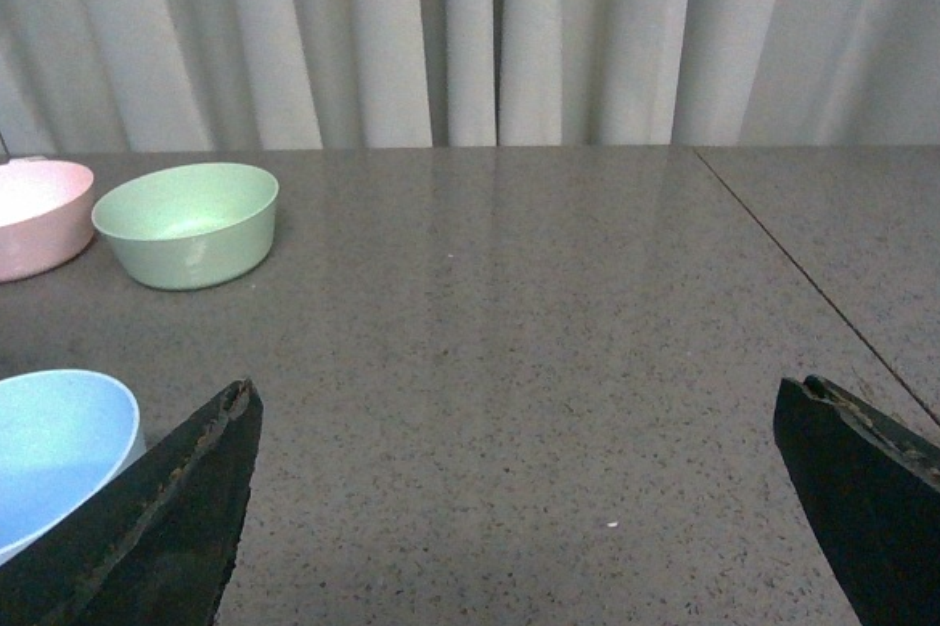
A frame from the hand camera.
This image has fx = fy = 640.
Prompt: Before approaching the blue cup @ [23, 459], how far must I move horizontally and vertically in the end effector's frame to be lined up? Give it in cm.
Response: left by 15.9 / down by 10.7

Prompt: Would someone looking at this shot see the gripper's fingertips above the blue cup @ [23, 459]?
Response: yes

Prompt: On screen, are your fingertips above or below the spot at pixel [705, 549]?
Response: above

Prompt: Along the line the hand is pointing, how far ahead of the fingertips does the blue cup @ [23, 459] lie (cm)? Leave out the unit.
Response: 8.1

